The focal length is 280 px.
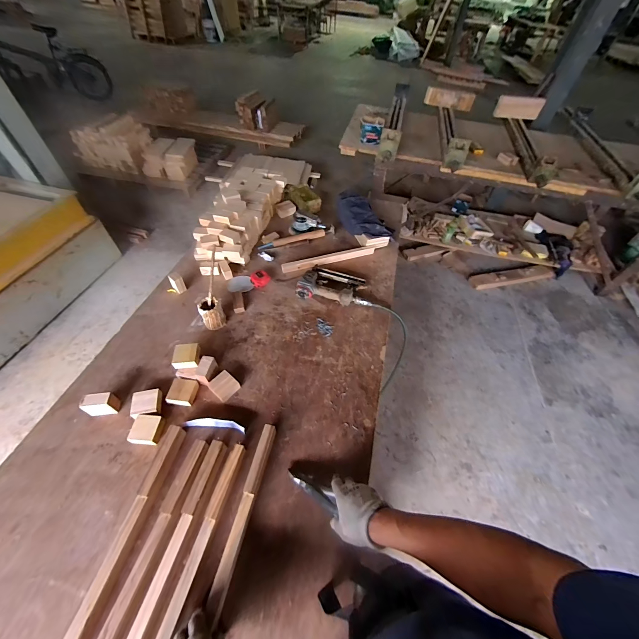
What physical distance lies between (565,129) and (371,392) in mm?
2407

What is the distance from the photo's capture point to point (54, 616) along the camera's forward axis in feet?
1.68

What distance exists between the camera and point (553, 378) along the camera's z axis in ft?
5.28

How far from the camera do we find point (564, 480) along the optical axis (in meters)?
1.30

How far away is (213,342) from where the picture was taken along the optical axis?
86.9 centimetres

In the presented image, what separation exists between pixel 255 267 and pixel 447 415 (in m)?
1.26

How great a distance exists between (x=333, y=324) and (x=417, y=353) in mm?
1040

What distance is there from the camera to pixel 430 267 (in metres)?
2.12

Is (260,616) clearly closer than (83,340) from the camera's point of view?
Yes

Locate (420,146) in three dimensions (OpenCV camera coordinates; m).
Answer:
(0.637, -1.091, 1.750)

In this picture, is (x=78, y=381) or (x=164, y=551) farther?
(x=78, y=381)

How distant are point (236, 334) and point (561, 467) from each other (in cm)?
164.0

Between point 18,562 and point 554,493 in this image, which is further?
point 554,493

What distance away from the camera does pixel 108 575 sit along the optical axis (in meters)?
0.52

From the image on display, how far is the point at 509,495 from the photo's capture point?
4.192 feet

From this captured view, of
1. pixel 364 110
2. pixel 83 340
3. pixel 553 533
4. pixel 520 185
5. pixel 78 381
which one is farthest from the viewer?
pixel 364 110

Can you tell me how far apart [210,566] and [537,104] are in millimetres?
2770

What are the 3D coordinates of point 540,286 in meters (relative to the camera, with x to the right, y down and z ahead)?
(1.574, -0.232, 1.984)

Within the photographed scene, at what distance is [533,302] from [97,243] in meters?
3.04

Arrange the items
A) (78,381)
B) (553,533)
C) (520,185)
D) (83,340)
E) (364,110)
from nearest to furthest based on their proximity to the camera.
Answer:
1. (78,381)
2. (553,533)
3. (520,185)
4. (83,340)
5. (364,110)

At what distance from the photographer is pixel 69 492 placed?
625 mm

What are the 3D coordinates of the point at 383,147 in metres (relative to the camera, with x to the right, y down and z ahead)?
(0.353, -0.942, 1.526)

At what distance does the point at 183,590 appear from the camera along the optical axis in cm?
50.8
